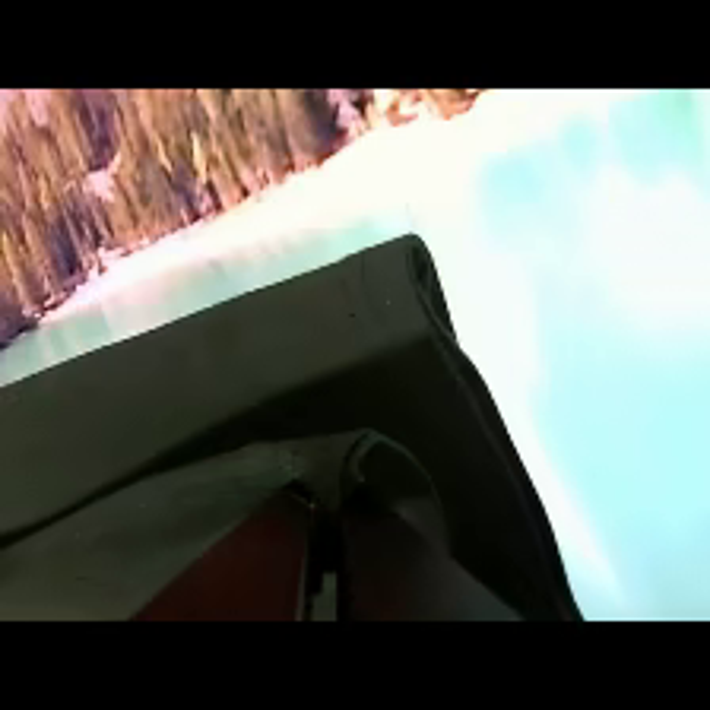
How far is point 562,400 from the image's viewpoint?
20.7 cm

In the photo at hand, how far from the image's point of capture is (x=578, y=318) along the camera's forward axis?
0.20 meters

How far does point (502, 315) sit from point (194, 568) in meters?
0.13

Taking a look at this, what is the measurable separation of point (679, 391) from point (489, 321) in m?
0.05

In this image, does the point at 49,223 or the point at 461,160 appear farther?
the point at 49,223

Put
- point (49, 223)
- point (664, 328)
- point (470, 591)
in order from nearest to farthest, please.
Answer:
point (470, 591)
point (664, 328)
point (49, 223)

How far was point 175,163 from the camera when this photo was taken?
0.827ft

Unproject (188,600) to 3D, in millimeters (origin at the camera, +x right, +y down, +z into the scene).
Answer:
(-17, 29, 103)

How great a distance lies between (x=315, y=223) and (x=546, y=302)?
76 millimetres

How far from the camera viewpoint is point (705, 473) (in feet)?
0.64

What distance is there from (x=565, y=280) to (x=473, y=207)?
33 millimetres

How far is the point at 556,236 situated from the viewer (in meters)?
0.20

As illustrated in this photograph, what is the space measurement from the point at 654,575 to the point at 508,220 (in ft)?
0.35

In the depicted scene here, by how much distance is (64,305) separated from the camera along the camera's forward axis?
0.961 ft

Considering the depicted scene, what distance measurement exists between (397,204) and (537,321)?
0.05m

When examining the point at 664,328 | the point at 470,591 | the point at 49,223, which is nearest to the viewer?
the point at 470,591

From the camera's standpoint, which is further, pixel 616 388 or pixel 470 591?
pixel 616 388

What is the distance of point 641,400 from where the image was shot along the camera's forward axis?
0.647ft

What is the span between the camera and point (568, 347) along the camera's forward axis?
0.664 feet

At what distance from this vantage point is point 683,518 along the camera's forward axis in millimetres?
198

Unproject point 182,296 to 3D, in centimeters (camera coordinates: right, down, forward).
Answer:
(-4.6, -3.6, 26.4)

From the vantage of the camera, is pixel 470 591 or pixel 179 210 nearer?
pixel 470 591

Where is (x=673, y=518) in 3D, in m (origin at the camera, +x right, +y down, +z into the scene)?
(0.100, 0.034, 0.199)
